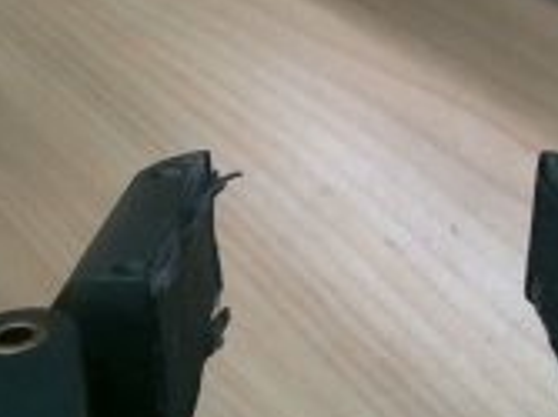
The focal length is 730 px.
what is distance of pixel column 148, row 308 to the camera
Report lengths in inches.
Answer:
~2.8 in
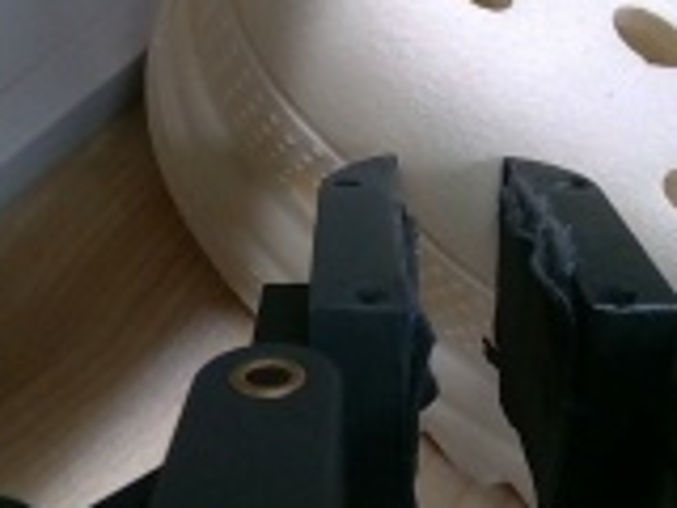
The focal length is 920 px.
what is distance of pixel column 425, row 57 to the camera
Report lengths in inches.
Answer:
~3.7 in
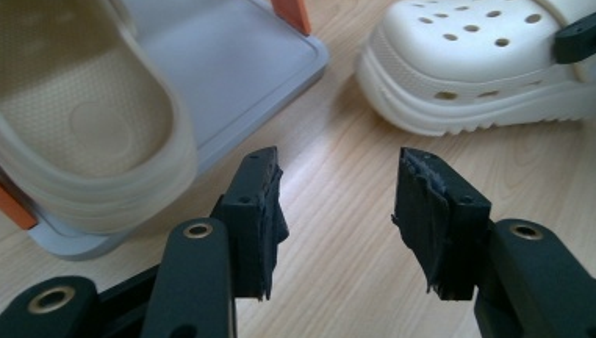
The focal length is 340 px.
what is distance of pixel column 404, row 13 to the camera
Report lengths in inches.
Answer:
~8.6 in
